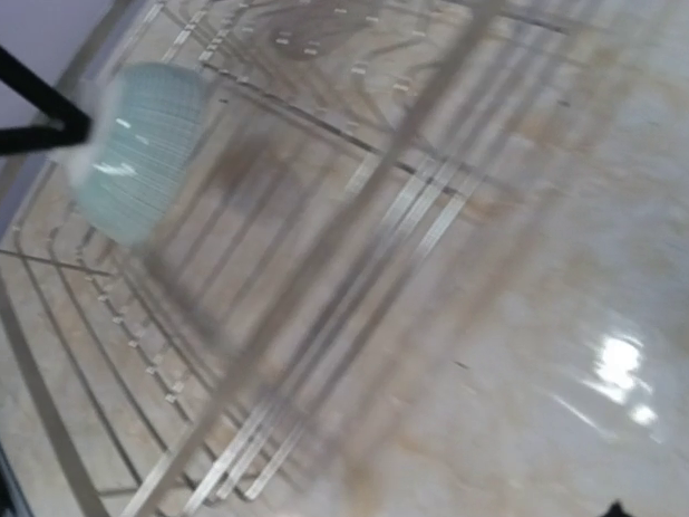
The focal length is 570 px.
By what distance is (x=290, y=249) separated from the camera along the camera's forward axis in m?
0.36

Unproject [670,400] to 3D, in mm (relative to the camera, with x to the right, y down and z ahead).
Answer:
(138, 60, 218)

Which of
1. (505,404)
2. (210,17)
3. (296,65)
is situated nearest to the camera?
(505,404)

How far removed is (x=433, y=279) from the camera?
299mm

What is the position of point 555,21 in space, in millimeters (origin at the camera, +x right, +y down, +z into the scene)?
(126, -141, 312)

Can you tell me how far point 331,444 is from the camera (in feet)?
0.97

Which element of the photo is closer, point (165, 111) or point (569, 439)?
point (569, 439)

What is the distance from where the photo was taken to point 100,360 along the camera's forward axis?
1.406 feet

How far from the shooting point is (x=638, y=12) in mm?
285

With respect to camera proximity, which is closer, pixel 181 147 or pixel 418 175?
pixel 181 147

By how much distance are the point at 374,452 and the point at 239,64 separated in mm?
336

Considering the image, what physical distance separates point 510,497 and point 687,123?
7.81 inches

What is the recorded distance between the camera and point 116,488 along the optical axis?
1.219 feet

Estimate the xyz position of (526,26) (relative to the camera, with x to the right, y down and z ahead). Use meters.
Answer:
(0.111, -0.141, 0.322)

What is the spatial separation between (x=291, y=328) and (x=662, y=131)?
23.1 cm

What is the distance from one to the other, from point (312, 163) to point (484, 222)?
0.435ft

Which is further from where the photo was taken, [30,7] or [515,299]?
[30,7]

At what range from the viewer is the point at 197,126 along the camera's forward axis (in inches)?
11.28

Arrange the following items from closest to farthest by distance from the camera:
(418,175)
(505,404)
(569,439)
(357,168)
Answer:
(569,439)
(505,404)
(418,175)
(357,168)

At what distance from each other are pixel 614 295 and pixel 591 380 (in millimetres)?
40

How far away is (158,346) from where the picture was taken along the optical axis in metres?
0.40

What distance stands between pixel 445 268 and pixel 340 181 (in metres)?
0.10

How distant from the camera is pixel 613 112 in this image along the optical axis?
27.5 centimetres
